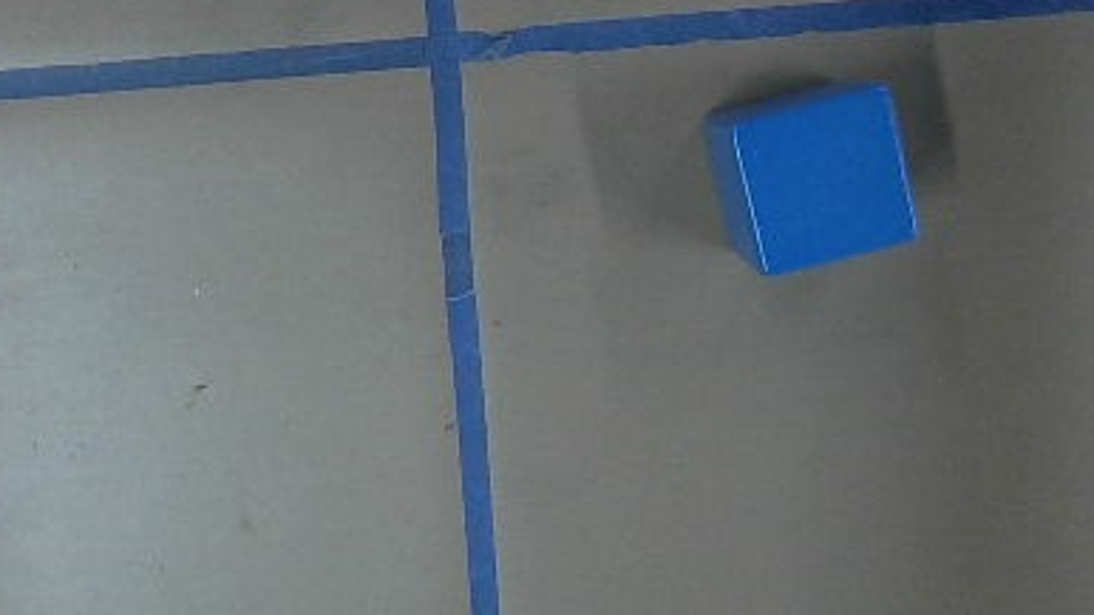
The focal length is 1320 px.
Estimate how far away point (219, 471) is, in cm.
46.6
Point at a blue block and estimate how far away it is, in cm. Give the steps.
Position in the image: (811, 174)
Edge pixels: (722, 198), (901, 157)
Apparent size = √((901 - 722)² + (198 - 157)²) = 184 px
Physical size ≈ 5.5 cm
Distance from the camera = focal length × physical size / apparent size = 1320 × 5.5 / 184 = 39.5 cm
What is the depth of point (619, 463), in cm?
46.4
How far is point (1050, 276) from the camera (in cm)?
45.2
